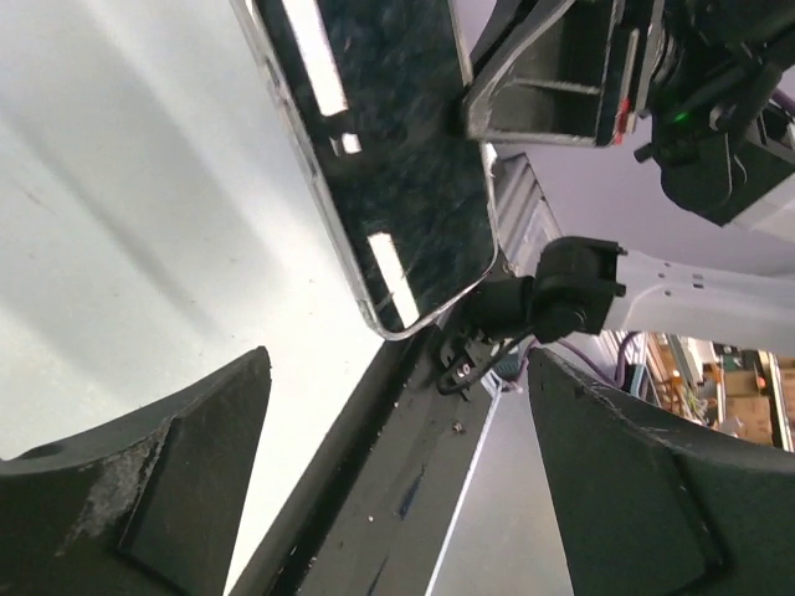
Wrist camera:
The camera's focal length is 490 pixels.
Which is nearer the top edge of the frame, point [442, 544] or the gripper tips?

the gripper tips

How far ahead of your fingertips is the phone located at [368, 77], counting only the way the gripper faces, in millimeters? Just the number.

78

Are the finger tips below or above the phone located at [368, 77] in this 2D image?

below

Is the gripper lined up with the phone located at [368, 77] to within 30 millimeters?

no

